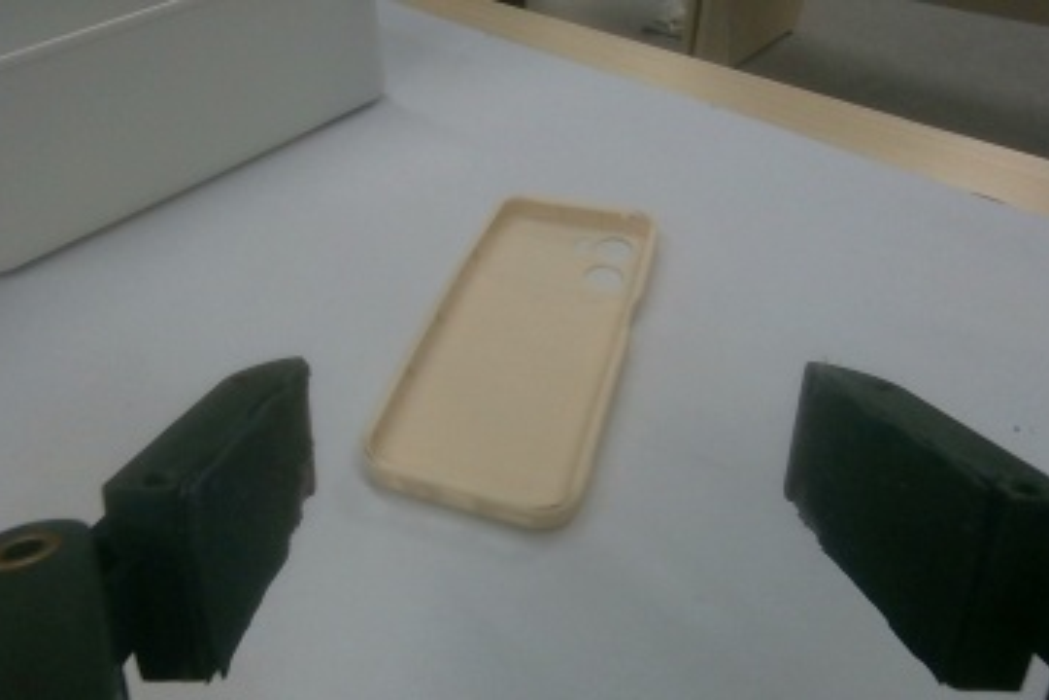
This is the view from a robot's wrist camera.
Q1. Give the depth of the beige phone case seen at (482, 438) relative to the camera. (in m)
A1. 0.236 m

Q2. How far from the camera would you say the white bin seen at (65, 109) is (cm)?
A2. 30.0 cm

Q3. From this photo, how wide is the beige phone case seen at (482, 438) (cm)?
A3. 8.4 cm

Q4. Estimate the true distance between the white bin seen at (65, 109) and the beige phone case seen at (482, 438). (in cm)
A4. 25.6 cm

